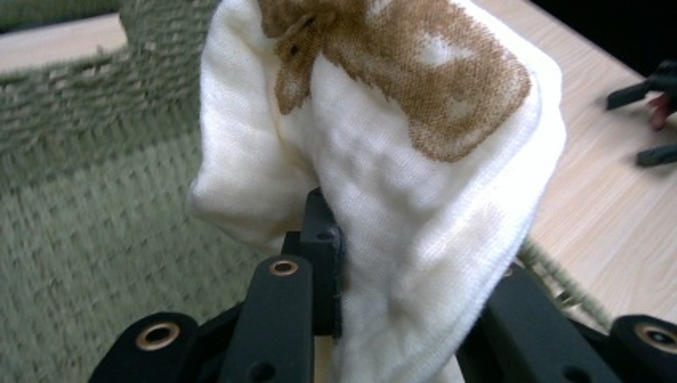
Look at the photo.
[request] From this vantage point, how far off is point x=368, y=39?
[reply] Somewhere near 3.0 in.
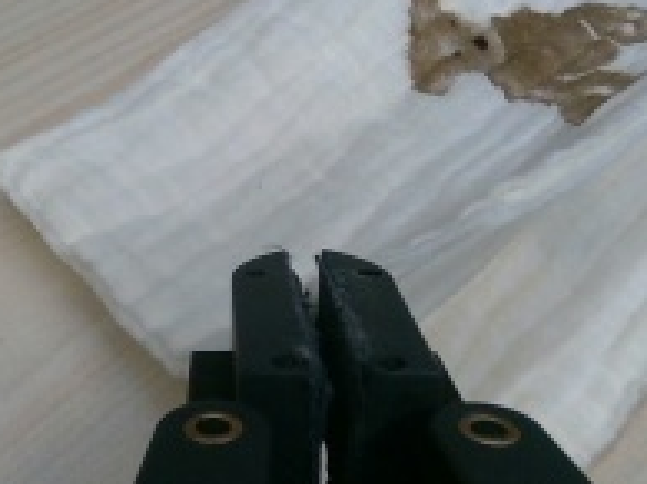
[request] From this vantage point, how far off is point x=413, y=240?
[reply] Somewhere near 7.2 in.
